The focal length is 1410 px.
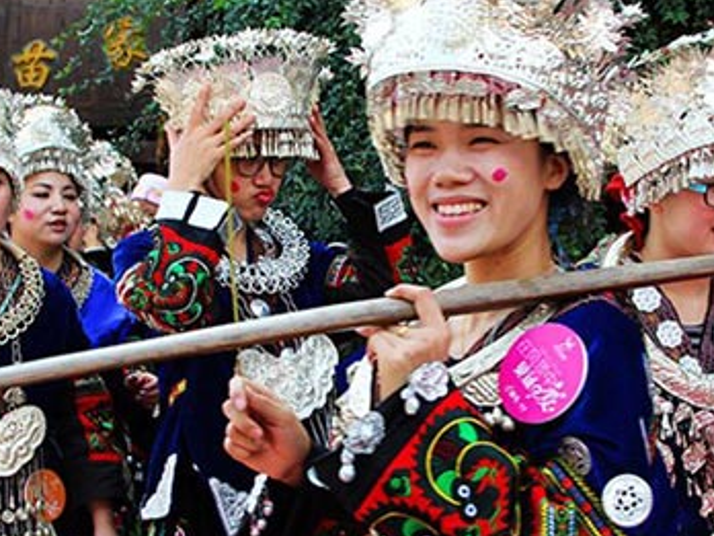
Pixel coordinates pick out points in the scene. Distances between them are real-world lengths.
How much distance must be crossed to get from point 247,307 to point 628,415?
1.45 metres

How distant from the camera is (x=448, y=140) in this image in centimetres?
212

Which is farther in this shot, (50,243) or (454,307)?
(50,243)

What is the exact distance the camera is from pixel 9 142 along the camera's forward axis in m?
3.66

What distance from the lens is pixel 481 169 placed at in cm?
210

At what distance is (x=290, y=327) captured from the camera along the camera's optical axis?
185 centimetres

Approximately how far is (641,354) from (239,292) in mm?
1373

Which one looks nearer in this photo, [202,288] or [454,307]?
[454,307]

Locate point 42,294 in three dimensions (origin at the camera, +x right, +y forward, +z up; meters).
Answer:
(-0.81, 3.64, -0.07)

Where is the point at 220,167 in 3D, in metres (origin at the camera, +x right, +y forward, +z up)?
(-0.32, 3.36, 0.24)

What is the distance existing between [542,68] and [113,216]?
12.0ft

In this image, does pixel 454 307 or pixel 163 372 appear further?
pixel 163 372

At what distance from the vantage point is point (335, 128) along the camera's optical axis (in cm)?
590

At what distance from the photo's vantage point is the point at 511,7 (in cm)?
212

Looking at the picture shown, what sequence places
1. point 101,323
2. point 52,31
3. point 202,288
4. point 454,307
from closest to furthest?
point 454,307 → point 202,288 → point 101,323 → point 52,31

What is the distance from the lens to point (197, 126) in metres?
3.13

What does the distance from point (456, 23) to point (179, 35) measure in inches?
200

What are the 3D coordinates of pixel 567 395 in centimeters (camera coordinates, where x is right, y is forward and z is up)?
(30, 198, -18)

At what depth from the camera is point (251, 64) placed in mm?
3468

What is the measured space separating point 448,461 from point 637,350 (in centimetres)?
39

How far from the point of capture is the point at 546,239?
7.43ft

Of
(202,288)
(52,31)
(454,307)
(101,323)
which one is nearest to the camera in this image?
(454,307)

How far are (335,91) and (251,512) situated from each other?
13.0 feet
